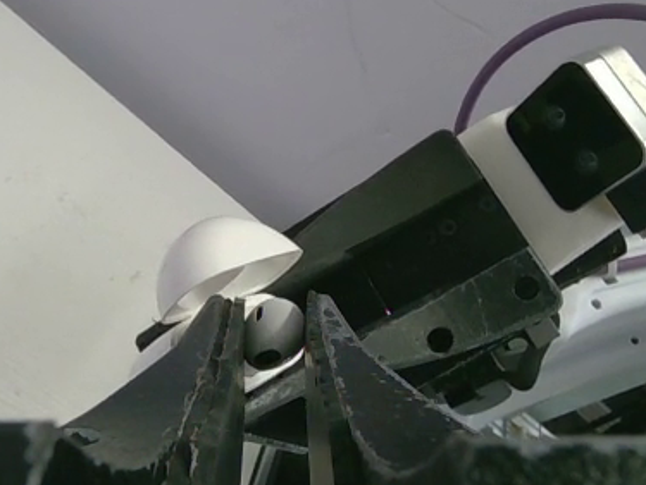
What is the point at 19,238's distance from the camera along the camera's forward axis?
516mm

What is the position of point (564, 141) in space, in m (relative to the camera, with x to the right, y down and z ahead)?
(0.079, -0.033, 0.227)

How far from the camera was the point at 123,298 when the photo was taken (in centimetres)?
55.4

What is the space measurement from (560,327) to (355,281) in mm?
196

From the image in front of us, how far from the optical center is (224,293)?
6.28 inches

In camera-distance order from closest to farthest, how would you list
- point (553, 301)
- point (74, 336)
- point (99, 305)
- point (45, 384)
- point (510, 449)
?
point (510, 449) < point (553, 301) < point (45, 384) < point (74, 336) < point (99, 305)

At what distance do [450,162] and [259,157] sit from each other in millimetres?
569

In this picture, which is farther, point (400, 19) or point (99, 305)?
point (400, 19)

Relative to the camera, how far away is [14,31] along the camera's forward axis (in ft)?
2.191

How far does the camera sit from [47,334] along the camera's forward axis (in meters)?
0.481

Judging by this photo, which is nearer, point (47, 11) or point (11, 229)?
point (11, 229)

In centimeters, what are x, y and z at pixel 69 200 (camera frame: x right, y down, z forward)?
(-22.3, -3.7, 58.0)

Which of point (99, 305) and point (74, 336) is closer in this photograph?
point (74, 336)

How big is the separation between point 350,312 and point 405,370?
0.108 ft

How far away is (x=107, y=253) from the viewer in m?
0.573

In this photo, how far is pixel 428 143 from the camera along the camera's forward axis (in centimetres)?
22.5

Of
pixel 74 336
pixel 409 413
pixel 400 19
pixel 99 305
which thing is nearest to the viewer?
pixel 409 413

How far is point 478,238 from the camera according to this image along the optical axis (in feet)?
0.757

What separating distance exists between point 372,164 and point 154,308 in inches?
12.17

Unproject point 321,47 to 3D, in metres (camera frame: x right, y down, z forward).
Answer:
(-0.003, -0.204, 0.701)

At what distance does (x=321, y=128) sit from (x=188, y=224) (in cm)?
18.6

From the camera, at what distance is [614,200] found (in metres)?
0.233

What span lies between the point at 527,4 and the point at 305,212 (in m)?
0.327
